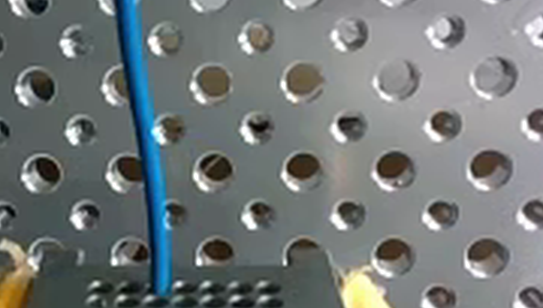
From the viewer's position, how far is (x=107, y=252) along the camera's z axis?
209mm

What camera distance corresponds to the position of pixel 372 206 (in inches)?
8.15

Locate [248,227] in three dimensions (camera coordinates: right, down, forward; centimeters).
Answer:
(-0.5, 1.7, 20.8)

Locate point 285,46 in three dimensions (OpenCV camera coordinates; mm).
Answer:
(3, -23, 200)

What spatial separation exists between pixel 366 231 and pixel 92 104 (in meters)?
0.068

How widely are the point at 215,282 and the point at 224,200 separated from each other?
0.089m

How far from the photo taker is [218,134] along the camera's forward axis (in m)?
0.204

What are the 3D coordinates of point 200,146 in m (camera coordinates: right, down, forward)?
(-0.016, -0.002, 0.204)

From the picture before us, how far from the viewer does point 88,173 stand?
0.674 feet

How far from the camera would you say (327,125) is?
0.668 feet

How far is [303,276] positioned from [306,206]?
8.8cm

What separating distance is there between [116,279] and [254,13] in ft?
0.313

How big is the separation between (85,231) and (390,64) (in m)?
0.078

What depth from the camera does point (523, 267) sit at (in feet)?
0.688

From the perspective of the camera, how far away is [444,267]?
0.688 feet

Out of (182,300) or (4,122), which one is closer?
(182,300)

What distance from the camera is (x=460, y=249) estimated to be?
0.209m

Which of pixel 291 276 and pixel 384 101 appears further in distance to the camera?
pixel 384 101

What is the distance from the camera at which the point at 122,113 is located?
202 mm

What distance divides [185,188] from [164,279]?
0.297ft

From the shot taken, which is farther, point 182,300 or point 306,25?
point 306,25
